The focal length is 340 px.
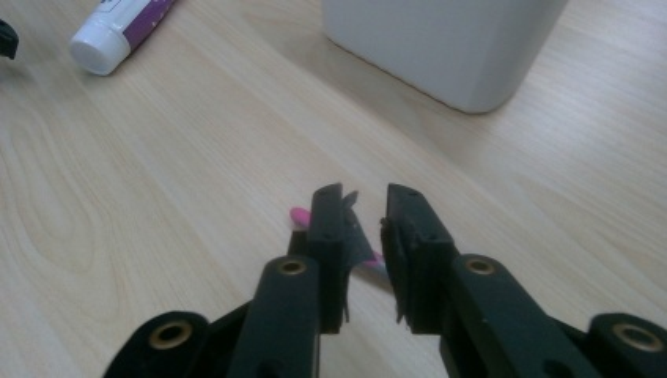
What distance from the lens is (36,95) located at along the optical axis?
22.7 centimetres

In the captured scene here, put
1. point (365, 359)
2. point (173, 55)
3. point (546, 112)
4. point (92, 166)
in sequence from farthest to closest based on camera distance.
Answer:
point (173, 55), point (546, 112), point (92, 166), point (365, 359)

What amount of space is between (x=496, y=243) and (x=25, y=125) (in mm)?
284

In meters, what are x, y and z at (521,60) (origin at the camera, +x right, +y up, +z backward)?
(0.102, 0.070, -0.182)

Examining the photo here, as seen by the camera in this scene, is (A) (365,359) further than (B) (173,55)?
No

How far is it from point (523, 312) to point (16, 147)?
267 mm

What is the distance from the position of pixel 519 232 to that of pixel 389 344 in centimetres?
8.7

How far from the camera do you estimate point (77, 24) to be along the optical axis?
275 millimetres

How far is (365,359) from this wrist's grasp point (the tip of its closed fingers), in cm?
6.6

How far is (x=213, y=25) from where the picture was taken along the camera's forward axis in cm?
27.3

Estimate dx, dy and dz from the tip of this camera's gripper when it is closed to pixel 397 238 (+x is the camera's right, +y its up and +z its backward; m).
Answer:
(0.008, -0.005, 0.022)

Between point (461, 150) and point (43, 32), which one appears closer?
point (461, 150)

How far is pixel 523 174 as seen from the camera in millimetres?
189

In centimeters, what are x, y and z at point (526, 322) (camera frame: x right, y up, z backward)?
(3.2, -2.2, -5.7)

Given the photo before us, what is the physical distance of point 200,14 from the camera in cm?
28.1

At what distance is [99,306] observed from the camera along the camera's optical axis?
0.492 ft

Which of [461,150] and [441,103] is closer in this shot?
[461,150]

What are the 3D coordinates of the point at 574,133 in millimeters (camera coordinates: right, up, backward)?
(148, 35, -206)

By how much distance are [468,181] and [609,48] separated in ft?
0.594

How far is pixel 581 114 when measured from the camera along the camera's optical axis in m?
0.215

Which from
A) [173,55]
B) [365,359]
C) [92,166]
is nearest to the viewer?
[365,359]

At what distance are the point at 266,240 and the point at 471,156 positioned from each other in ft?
0.406

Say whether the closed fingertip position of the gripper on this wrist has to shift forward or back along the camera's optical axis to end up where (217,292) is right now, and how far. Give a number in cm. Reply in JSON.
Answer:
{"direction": "forward", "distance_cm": 4.1}

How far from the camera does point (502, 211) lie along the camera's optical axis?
176mm

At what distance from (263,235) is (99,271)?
0.253 feet

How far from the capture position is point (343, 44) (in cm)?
24.4

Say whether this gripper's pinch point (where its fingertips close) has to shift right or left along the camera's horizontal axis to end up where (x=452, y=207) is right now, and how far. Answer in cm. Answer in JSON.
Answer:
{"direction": "right", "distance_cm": 5.4}
